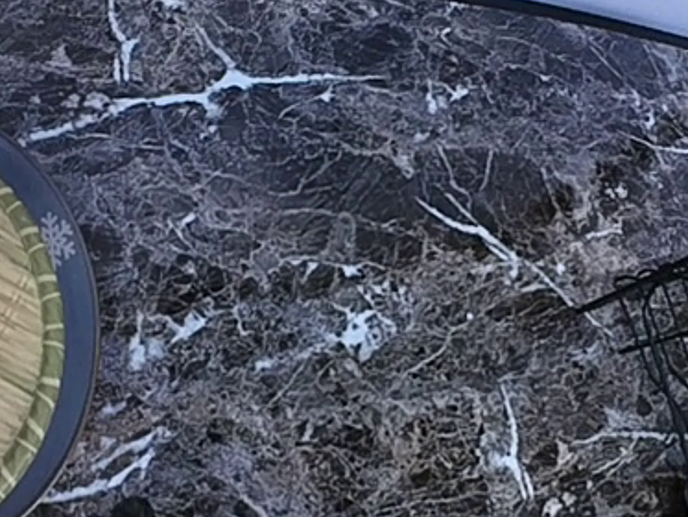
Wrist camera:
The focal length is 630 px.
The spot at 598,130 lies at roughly 48.1 cm from the camera.
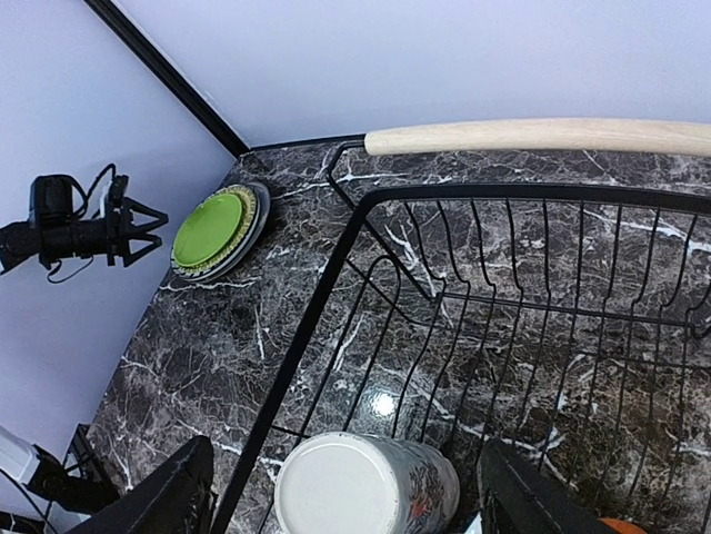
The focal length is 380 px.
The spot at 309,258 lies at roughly 52.1 cm from the camera.
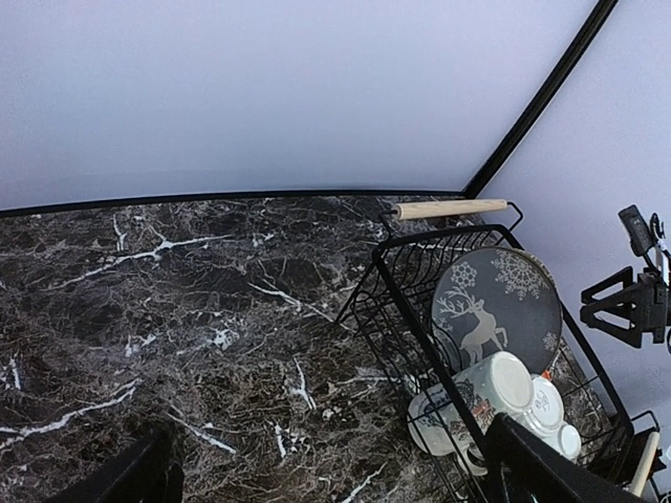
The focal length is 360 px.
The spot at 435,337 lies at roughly 54.3 cm from the camera.
